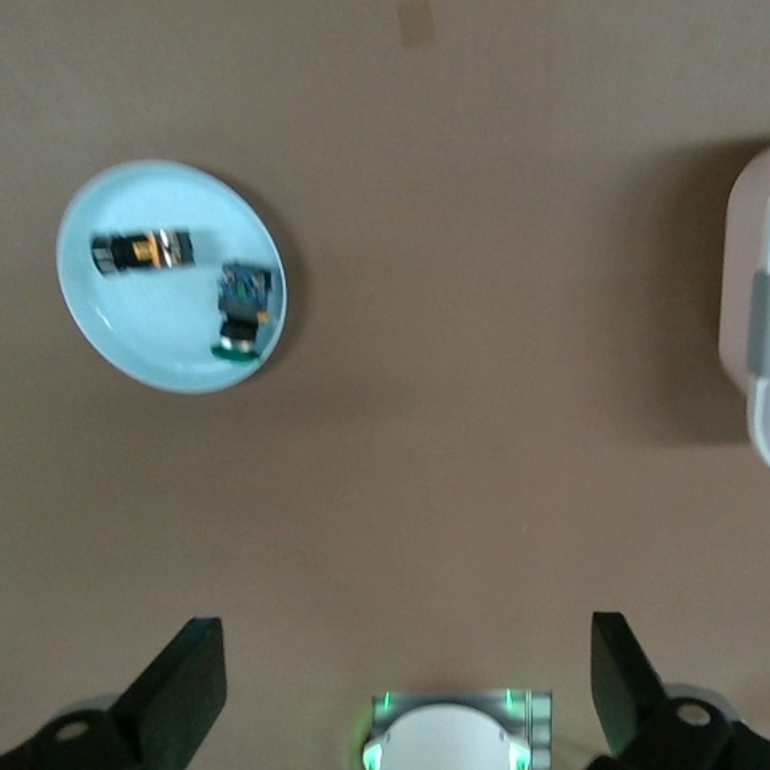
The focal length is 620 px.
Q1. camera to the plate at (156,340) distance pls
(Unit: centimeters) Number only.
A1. 53.4

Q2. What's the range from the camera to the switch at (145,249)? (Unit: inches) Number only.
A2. 18.5

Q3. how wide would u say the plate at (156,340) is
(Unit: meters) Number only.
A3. 0.189

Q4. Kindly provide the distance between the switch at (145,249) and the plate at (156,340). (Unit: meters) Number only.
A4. 0.094

